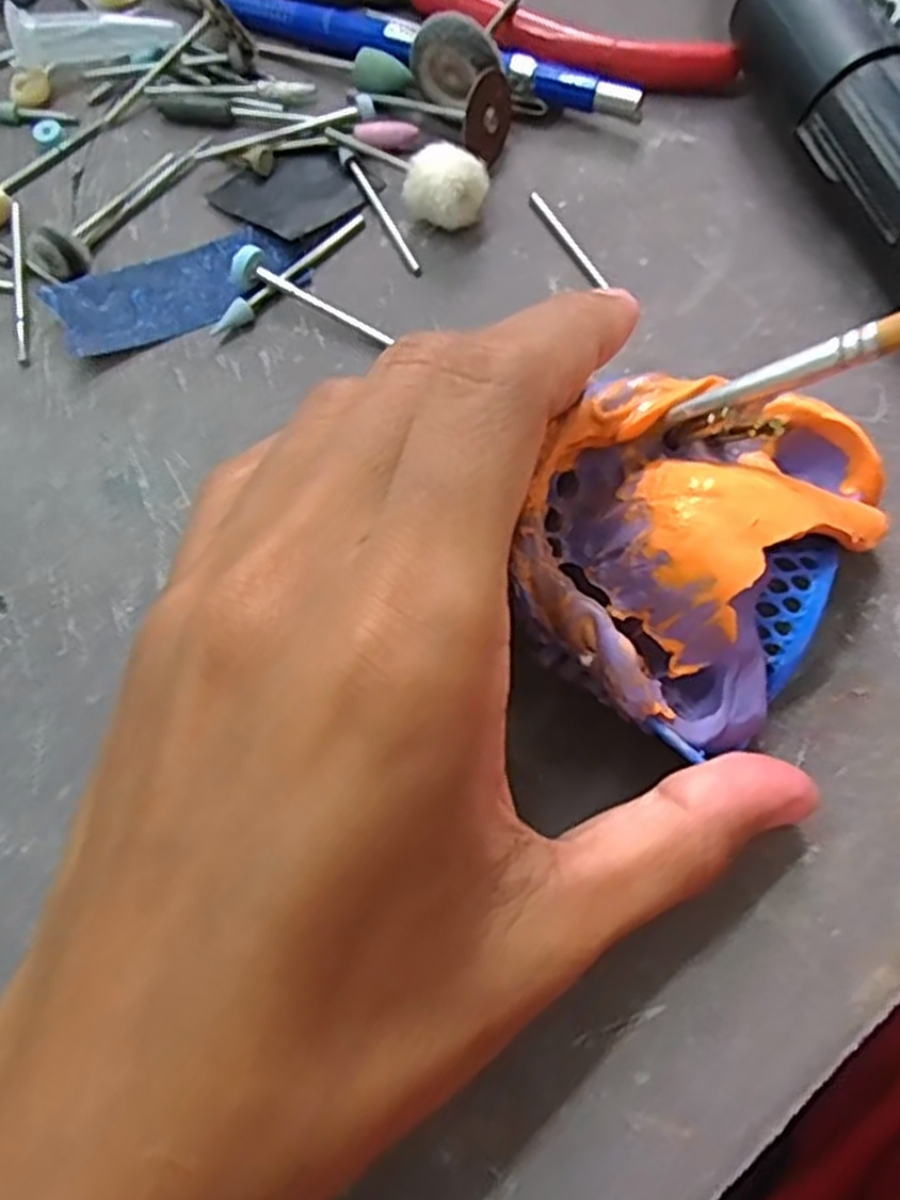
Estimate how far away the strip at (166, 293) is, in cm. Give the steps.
Opposite edges: (60, 324), (295, 255)
Real size: about 5.8 cm
Size in the image = sqrt((295 - 60)^2 + (324 - 255)^2) = 245 px
Focal length: about 850 px
Distance = focal length * real size / size in the image = 850 * 5.8 / 245 = 20.1 cm
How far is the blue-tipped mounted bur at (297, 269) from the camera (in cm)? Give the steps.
Opposite edges: (213, 336), (360, 213)
Real size: about 4.6 cm
Size in the image = sqrt((360 - 213)^2 + (336 - 213)^2) = 192 px
Distance = focal length * real size / size in the image = 850 * 4.6 / 192 = 20.4 cm
